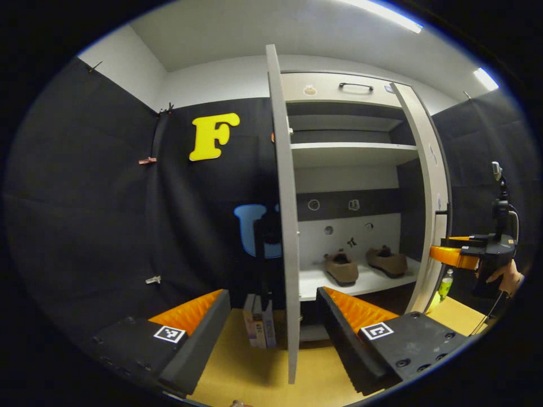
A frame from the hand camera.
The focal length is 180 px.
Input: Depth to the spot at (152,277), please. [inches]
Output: 27.5in
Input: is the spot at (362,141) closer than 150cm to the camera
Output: Yes
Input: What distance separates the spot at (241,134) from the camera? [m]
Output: 0.986m
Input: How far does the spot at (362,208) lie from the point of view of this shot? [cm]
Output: 66.3cm
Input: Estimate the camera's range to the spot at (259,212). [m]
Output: 0.967m
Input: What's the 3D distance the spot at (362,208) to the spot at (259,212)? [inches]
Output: 20.9in
